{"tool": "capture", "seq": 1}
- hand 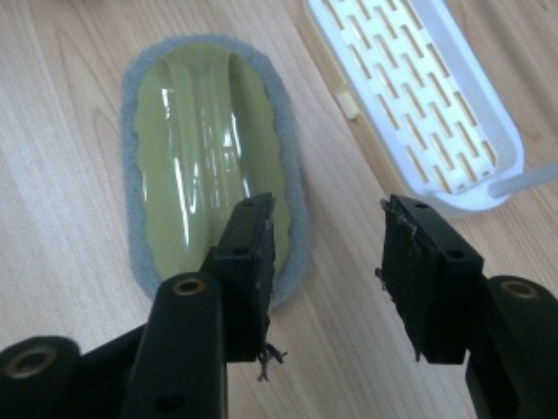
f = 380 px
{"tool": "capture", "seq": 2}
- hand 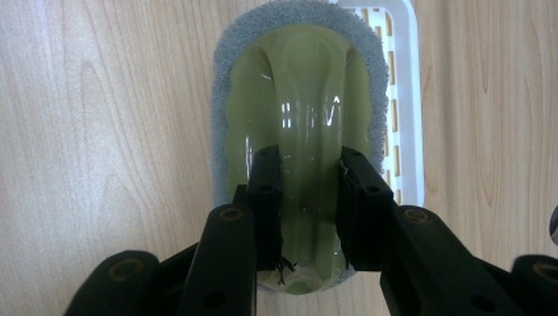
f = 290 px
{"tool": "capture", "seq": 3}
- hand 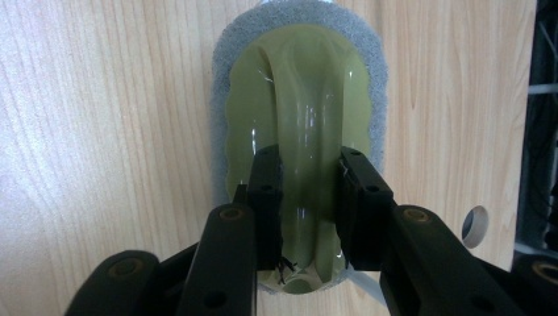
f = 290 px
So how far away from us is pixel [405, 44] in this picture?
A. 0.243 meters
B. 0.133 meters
A
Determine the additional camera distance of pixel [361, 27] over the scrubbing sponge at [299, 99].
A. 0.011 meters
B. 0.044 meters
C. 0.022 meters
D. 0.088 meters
C
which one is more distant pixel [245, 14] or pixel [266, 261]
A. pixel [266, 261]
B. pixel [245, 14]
B
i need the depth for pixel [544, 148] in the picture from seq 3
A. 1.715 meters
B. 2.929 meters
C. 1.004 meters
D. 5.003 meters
A
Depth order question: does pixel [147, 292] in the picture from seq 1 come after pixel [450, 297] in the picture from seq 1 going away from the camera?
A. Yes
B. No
A
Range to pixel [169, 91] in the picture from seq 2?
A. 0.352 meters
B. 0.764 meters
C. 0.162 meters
C
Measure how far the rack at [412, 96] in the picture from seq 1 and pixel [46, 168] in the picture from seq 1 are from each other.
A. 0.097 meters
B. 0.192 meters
B
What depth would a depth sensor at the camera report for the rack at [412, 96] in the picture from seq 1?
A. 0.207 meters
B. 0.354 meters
A
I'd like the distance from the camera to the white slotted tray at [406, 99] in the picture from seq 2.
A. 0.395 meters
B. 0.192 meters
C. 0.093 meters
B
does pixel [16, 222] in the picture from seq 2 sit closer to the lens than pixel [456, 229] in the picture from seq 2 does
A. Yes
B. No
A
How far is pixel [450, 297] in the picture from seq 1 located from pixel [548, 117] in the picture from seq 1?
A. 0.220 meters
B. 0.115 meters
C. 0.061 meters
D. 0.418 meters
A
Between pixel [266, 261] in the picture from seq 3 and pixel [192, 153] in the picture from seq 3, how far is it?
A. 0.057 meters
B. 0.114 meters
B
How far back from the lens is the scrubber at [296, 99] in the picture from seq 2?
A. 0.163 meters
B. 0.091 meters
B
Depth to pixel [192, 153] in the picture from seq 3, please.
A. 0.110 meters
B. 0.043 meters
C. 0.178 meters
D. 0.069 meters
C
